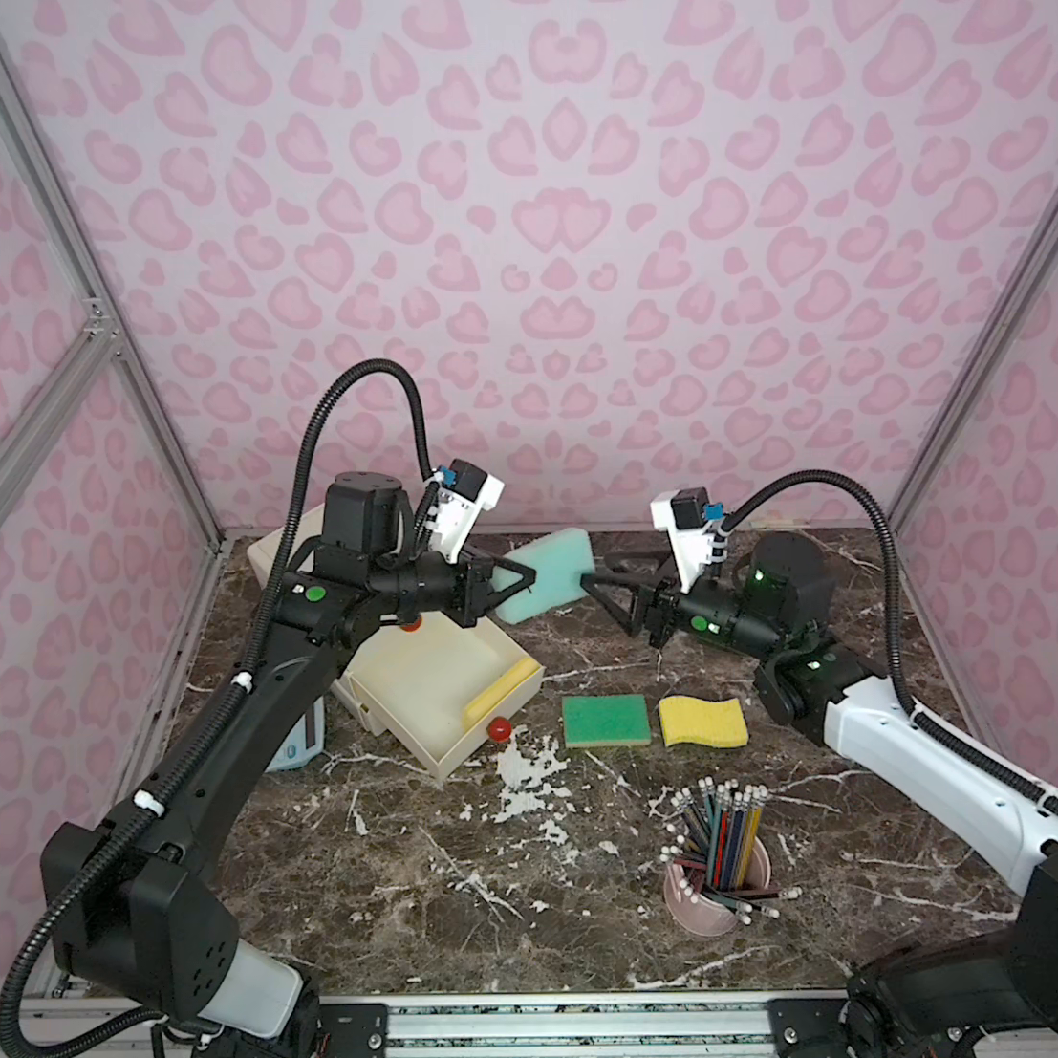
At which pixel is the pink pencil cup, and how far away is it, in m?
(694, 916), 0.825 m
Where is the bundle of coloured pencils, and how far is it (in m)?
(712, 830), 0.777 m
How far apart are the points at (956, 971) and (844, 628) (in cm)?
61.9
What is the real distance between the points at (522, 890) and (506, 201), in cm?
83.4
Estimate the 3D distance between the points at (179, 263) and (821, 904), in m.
1.119
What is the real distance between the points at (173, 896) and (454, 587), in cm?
34.1
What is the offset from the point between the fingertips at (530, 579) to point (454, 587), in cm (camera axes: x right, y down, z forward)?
-7.2, 0.8, -7.3
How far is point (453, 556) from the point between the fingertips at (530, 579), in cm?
10.8
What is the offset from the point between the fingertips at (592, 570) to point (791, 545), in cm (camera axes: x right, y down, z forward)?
15.9, -1.8, -12.7
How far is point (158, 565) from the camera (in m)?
1.131
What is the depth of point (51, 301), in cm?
87.3
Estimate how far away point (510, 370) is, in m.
1.047
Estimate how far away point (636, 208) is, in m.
0.886
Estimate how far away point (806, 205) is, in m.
0.880
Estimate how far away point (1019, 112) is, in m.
0.795
